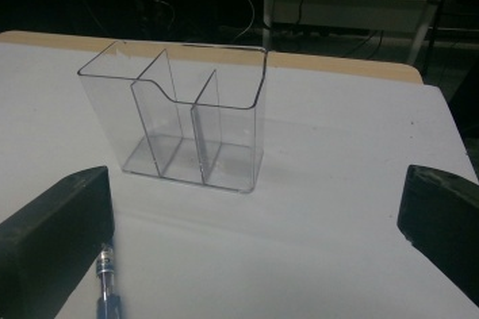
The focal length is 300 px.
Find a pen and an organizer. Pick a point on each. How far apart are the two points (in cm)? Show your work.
Pen: at (108, 302), depth: about 18.3 cm
Organizer: at (152, 87), depth: about 19.6 cm
Difference in the image plane: about 14.0 cm
Depth difference = 19.6 - 18.3 = 1.3 cm
Total distance = sqrt(difference in the image plane^2 + depth difference^2) = sqrt(14.0^2 + 1.3^2) = 14.1 cm
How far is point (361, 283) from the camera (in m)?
0.191
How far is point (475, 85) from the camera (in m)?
0.939
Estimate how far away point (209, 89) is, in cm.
24.2
